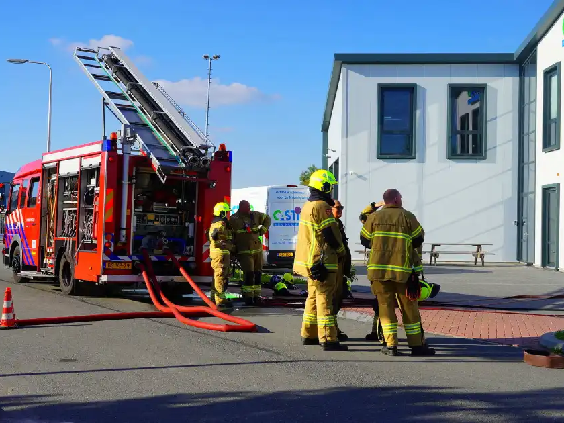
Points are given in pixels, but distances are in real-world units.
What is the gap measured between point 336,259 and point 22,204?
990 centimetres

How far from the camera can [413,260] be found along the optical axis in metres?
7.98

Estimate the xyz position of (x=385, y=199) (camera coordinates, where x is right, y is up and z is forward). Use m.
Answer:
(1.09, 0.12, 8.00)

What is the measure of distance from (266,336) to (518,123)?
19.0m

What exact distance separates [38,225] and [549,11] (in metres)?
15.6

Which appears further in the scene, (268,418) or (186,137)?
(186,137)

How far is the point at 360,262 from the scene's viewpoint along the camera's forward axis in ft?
84.4

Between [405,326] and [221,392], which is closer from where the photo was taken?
[221,392]

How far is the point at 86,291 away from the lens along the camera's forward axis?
13.7 m

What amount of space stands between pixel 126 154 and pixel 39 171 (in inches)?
140

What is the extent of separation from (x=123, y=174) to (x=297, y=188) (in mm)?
8426

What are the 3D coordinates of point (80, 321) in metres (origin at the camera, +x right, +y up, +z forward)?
(-2.72, -1.49, 10.11)

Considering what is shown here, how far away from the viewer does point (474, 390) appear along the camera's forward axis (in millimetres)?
6323

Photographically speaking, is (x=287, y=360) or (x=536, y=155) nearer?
(x=287, y=360)

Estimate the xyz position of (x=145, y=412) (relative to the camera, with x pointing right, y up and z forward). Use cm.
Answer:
(-100, -147, 550)

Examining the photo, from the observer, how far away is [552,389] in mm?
6395

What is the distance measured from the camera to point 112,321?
400 inches

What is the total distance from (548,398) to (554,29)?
18502 mm

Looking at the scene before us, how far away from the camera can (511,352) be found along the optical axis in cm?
834

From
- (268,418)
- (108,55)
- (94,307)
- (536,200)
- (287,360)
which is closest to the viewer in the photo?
(268,418)

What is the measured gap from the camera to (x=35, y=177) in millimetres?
15311

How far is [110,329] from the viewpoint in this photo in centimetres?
949

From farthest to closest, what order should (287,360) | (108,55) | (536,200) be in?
(536,200) → (108,55) → (287,360)
